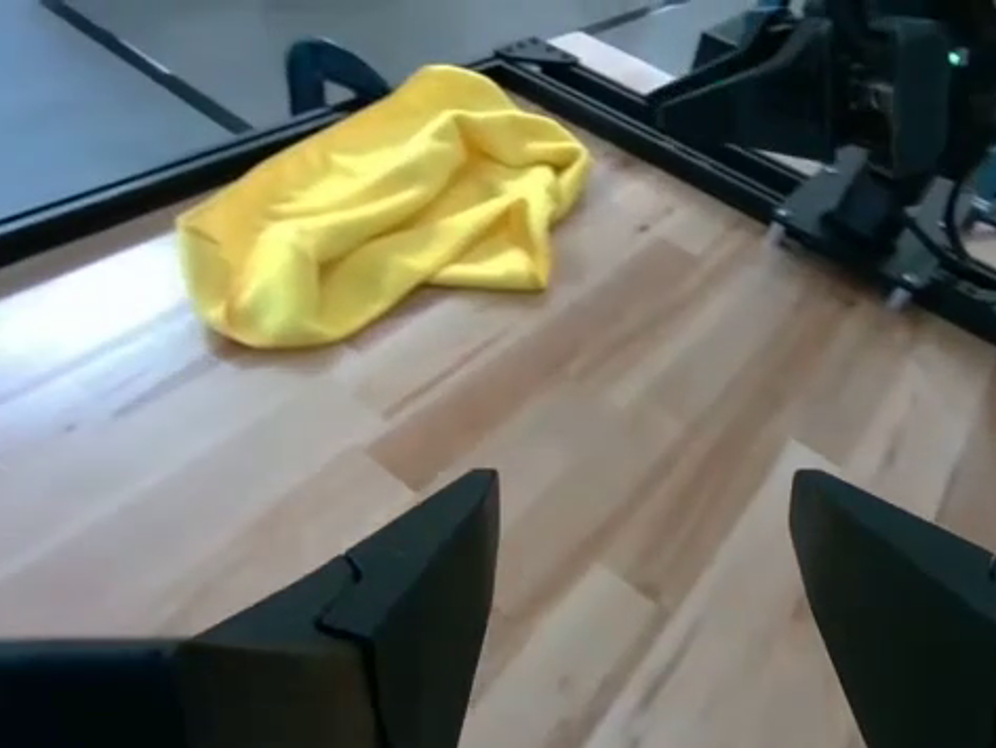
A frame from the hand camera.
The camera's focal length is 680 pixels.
would 300 millimeters of forward travel leave the gripper short of the yellow towel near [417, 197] -> Yes
Give the lateral move that would center the gripper on the yellow towel. Report lengths in mm. A rough figure will do. -> Left 131 millimeters
Vertical offset of the yellow towel w.r.t. gripper axis, gripper frame. Report lengths in mm. A rough figure will do. -> Up 18 millimeters
